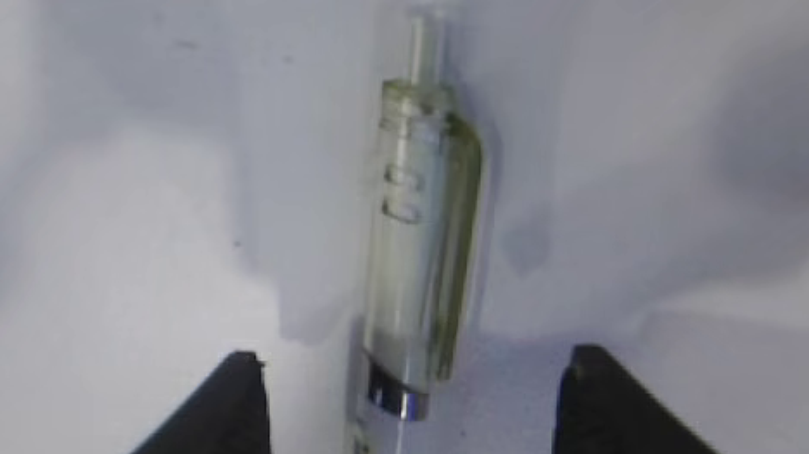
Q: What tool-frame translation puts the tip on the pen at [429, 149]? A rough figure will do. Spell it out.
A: right: zero centimetres, up: three centimetres and forward: one centimetre
